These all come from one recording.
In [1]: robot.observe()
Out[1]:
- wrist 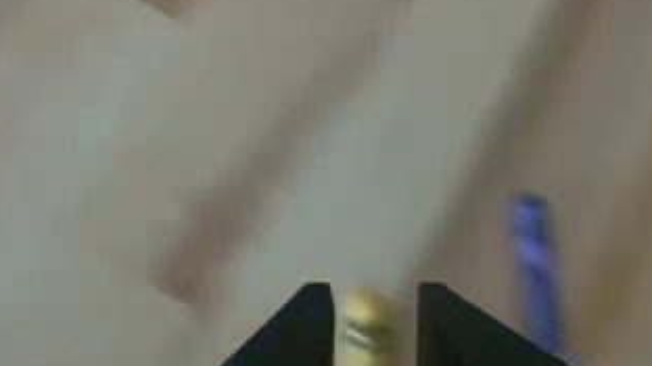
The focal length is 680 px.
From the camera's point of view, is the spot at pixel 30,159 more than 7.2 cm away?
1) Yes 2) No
1) Yes
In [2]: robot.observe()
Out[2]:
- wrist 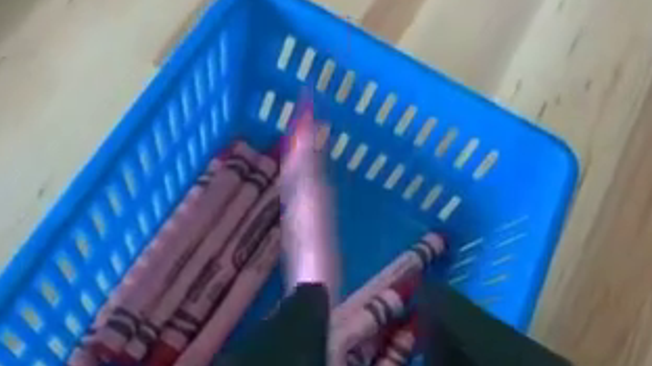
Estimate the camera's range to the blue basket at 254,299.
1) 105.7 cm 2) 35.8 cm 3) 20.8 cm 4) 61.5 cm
3) 20.8 cm
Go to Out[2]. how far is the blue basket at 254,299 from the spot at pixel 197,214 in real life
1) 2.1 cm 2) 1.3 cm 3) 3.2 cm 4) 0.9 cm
3) 3.2 cm
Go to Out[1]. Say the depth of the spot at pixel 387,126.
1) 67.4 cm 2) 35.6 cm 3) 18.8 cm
3) 18.8 cm
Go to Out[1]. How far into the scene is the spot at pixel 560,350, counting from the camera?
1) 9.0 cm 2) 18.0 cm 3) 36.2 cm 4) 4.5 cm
2) 18.0 cm
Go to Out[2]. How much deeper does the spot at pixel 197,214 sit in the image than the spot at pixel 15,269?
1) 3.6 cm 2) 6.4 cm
2) 6.4 cm
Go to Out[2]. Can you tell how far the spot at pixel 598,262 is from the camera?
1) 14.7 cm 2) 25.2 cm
2) 25.2 cm
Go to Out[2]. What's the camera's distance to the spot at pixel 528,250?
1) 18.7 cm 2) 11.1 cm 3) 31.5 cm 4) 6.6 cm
1) 18.7 cm
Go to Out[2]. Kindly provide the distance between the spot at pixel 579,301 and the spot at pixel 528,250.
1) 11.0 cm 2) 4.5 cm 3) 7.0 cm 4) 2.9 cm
3) 7.0 cm
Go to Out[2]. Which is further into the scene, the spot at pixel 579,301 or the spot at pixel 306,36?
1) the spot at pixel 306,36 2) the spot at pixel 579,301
2) the spot at pixel 579,301
